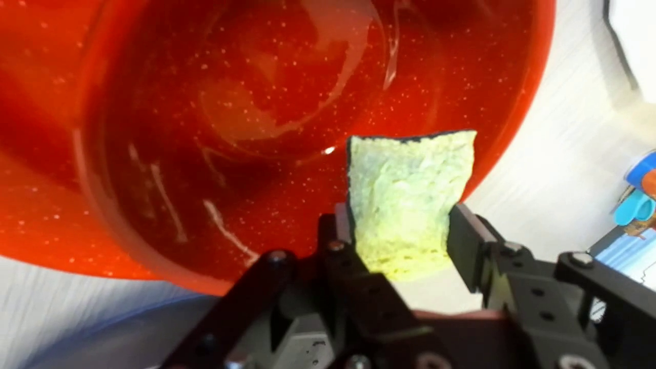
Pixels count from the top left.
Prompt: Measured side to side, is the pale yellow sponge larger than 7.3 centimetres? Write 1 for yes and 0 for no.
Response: 0

